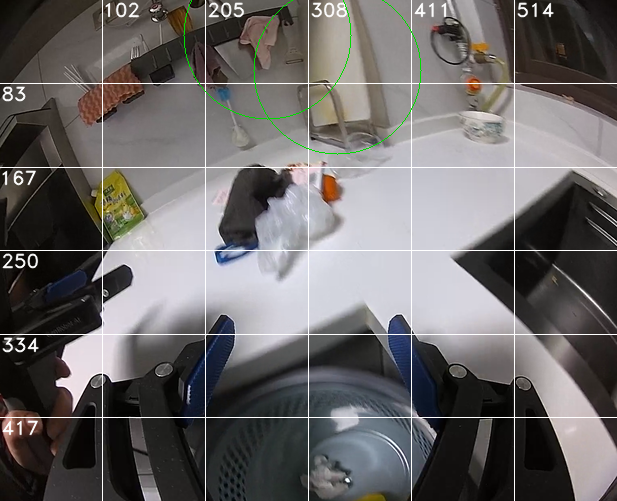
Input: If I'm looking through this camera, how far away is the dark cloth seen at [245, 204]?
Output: Around 288 millimetres.
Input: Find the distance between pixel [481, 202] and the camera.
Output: It's about 260 millimetres away.
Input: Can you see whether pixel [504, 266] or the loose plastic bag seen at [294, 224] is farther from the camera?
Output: I think the loose plastic bag seen at [294, 224].
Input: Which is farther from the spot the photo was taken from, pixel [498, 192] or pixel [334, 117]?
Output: Pixel [334, 117] is further away.
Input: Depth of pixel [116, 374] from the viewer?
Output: Maybe 197 millimetres.
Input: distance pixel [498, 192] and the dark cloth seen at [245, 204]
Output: About 343 millimetres.
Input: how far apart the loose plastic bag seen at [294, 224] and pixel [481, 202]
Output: Straight line: 241 millimetres.
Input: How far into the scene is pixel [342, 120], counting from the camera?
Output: Roughly 471 millimetres.
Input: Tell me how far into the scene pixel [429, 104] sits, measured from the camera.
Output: Pixel [429, 104] sits about 473 millimetres away.
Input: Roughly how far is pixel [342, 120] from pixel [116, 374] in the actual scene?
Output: My estimate is 578 millimetres.
